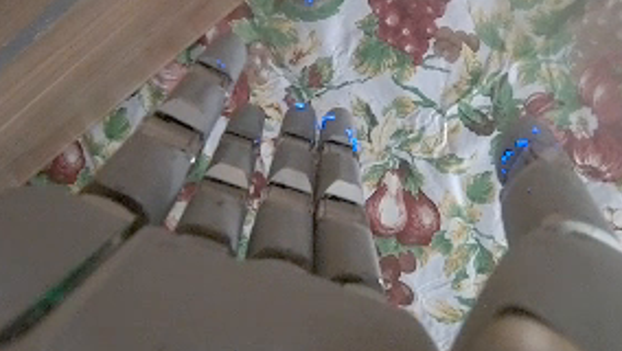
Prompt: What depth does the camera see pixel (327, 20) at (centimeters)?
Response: 51.9

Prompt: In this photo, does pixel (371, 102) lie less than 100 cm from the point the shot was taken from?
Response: Yes

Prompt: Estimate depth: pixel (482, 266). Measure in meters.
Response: 0.553

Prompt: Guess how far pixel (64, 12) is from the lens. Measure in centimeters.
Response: 29.7

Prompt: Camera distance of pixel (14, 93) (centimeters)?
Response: 35.6

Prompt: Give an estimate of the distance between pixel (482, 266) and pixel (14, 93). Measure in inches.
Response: 18.6

